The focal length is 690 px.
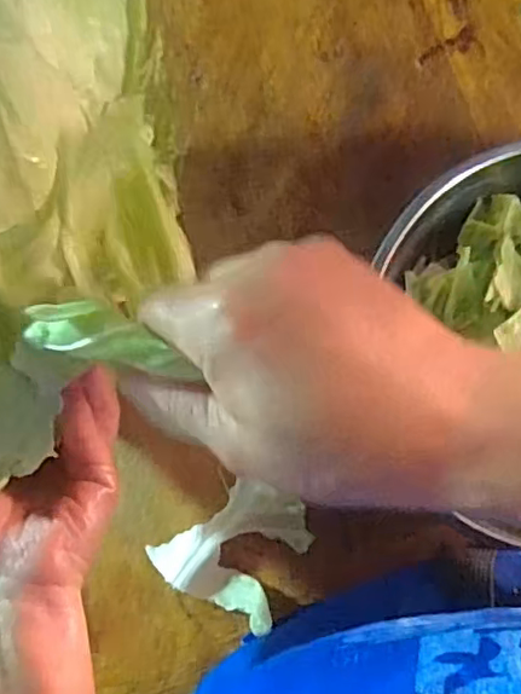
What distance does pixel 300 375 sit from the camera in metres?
0.200

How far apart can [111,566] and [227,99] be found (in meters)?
0.326

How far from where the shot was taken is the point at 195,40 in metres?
0.501

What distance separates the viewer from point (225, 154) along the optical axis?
19.21 inches

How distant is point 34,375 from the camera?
26.0 cm

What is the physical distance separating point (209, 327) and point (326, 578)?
0.946 feet

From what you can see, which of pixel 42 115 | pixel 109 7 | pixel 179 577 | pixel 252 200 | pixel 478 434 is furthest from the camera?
pixel 252 200

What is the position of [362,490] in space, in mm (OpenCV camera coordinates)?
(31, 44, 210)

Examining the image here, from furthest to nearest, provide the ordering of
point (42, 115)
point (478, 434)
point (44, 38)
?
1. point (44, 38)
2. point (42, 115)
3. point (478, 434)

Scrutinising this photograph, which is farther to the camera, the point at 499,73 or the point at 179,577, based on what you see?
the point at 499,73

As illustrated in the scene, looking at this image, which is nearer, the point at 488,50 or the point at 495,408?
the point at 495,408

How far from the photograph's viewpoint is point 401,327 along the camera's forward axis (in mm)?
213

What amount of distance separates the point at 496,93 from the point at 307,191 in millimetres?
142

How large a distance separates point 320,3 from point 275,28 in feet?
0.116

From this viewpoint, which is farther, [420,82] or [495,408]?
[420,82]

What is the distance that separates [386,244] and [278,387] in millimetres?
242

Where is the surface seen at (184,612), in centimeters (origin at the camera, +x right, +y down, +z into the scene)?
(-5.0, 17.3, 43.4)

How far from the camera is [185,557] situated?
431 mm

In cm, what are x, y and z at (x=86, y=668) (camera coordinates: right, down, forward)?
(-8.1, 15.0, 30.7)

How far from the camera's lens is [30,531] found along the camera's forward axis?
30.6 cm

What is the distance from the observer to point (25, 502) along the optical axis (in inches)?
12.71

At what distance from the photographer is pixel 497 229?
433mm

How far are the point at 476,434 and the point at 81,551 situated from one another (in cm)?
19.7
